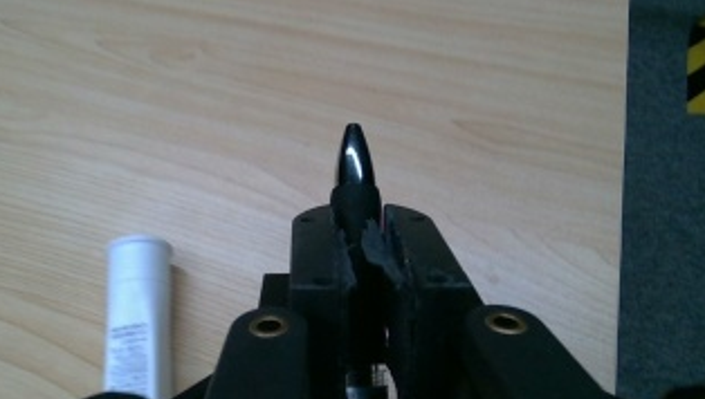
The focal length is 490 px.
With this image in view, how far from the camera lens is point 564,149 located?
24.5 centimetres

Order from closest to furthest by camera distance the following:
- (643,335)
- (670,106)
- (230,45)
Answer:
(230,45), (643,335), (670,106)

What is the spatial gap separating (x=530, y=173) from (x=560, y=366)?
0.187 metres

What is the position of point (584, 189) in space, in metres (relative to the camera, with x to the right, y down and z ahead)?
(0.106, -0.004, 0.232)

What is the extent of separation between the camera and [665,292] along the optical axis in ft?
3.116

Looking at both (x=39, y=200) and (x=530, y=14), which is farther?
(x=530, y=14)

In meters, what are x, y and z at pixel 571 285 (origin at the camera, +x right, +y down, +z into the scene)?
(0.089, 0.036, 0.206)

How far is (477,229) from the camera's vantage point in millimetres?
220

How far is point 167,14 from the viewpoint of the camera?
0.997ft

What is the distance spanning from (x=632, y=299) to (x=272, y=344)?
3.410 ft

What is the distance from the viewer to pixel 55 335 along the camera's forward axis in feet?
0.630

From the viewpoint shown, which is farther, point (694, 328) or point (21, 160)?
point (694, 328)

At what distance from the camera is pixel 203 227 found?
22.0 centimetres

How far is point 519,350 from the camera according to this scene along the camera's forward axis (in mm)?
65

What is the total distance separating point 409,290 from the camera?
0.261ft

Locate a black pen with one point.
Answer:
(353, 182)

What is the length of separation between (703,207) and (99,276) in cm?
118.2

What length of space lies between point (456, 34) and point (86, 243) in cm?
22.9
